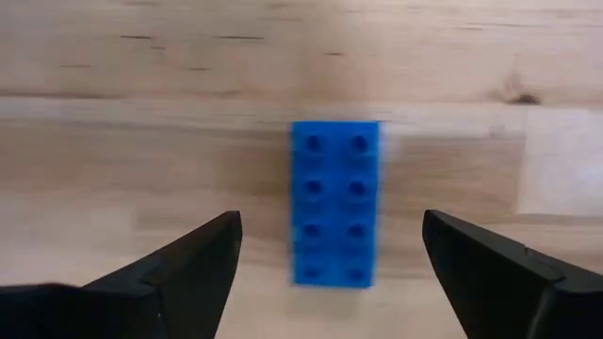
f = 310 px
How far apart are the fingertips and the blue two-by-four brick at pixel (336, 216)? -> About 0.3 in straight-line.
